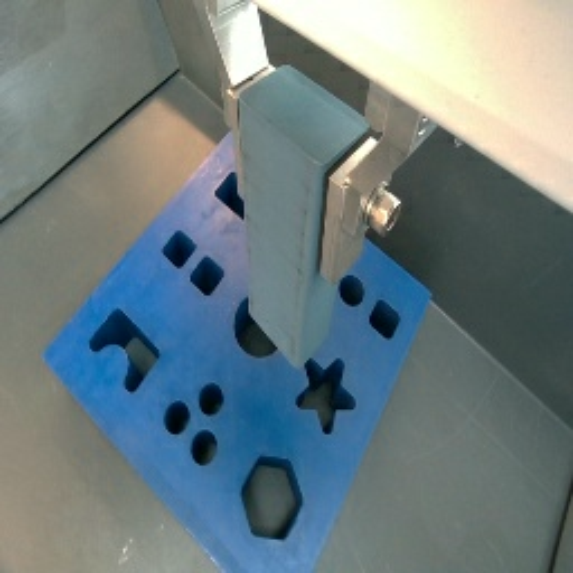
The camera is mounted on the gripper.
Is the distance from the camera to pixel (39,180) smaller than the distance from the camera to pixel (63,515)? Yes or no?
no
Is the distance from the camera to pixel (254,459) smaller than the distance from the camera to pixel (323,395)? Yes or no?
yes
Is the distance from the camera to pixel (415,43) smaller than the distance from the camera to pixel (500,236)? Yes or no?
yes
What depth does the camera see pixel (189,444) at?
~9.9 inches
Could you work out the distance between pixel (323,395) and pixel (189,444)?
~4.9 inches
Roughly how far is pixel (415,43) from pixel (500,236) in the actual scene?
~10.9 inches
